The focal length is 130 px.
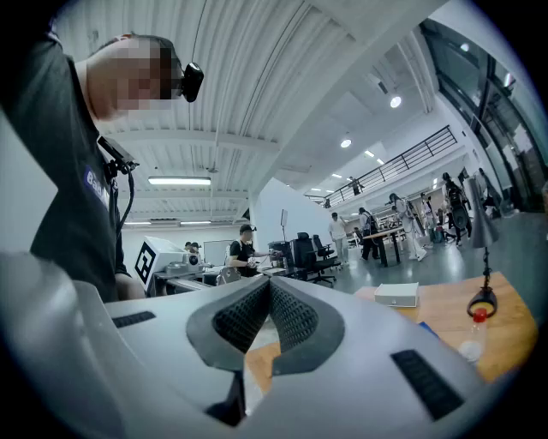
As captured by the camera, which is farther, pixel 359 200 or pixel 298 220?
pixel 359 200

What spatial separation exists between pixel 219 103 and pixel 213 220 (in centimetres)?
379.9

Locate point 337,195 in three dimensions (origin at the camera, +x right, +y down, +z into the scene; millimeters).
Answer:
(2691, -917, 5062)

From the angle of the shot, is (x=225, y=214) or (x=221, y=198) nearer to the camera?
(x=221, y=198)

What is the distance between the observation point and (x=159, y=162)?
6.179 feet

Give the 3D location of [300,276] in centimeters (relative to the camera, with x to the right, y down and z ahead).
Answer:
(38.6, 83.9, 170.9)

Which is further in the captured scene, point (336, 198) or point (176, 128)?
point (336, 198)

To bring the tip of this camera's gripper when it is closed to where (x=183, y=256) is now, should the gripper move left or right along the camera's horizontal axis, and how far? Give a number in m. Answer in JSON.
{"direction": "left", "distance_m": 0.144}

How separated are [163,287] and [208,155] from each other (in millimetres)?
2531

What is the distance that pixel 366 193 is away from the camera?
14.554 feet

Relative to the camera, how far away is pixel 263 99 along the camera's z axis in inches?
51.11

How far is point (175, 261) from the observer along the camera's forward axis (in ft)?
0.553

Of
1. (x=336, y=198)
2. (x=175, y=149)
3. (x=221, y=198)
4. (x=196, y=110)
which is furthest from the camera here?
(x=336, y=198)

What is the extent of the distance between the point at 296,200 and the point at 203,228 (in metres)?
3.317

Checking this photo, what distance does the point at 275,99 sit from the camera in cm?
131.8

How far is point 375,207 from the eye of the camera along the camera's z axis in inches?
178.02

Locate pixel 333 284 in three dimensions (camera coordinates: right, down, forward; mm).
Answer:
(1117, 1253, 2131)

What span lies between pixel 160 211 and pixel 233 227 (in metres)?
2.724

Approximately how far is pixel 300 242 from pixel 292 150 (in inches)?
76.70

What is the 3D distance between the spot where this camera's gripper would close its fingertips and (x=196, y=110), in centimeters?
207.9

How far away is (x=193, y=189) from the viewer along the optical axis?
10.357ft

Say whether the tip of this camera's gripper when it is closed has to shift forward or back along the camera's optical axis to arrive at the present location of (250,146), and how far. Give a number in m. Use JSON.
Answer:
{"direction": "forward", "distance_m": 1.740}

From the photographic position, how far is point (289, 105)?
4.710 ft

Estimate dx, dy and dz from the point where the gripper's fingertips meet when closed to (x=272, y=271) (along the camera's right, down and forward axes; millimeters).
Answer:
(-6, 821, 1881)

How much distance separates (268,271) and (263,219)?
5.066 ft

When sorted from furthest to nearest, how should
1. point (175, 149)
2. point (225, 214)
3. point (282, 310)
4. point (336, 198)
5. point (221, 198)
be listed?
point (336, 198) > point (225, 214) > point (221, 198) > point (175, 149) > point (282, 310)

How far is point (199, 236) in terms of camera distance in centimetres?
409.3
